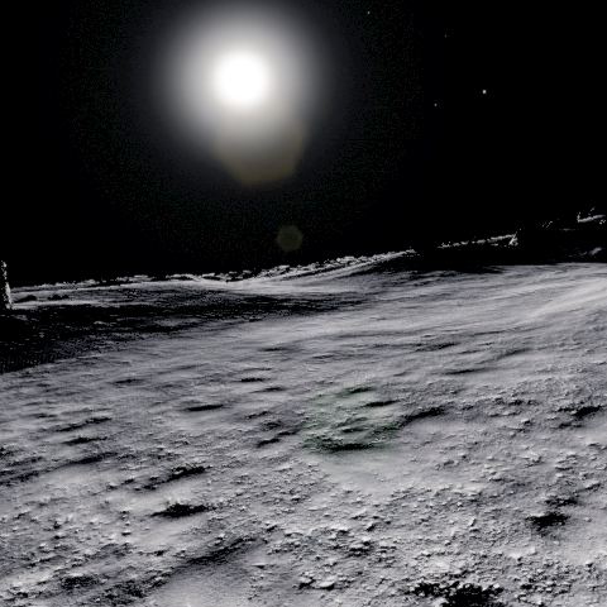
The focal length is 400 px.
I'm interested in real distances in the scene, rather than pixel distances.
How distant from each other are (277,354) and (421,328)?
212 inches

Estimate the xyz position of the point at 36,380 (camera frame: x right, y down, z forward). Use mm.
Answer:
(-8888, 2523, 13572)

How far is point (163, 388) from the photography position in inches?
430

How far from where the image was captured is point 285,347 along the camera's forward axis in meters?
14.3

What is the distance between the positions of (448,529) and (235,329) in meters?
15.3

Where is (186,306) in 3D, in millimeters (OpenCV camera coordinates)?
(-7112, 166, 24587)

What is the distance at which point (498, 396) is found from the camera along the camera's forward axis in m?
7.08

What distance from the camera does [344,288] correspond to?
29.5 m

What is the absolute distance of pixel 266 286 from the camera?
34991mm

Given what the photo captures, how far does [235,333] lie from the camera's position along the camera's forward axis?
58.4ft

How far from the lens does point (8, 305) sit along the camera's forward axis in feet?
75.8

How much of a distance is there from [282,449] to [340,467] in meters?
1.22

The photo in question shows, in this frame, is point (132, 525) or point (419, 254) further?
point (419, 254)

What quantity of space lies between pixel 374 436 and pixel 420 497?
1.87 m

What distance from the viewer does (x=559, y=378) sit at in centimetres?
738

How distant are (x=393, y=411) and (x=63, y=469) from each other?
18.4ft

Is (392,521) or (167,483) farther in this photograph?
(167,483)

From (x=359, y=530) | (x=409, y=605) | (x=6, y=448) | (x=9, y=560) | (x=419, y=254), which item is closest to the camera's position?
(x=409, y=605)

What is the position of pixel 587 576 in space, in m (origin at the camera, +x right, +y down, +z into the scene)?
(2.14, 2.05, 3.18)

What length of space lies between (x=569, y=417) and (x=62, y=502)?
7125mm

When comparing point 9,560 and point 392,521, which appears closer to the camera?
point 392,521

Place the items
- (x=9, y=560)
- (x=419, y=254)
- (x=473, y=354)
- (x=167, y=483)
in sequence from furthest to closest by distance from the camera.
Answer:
(x=419, y=254), (x=473, y=354), (x=167, y=483), (x=9, y=560)

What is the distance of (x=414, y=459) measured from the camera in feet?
18.0
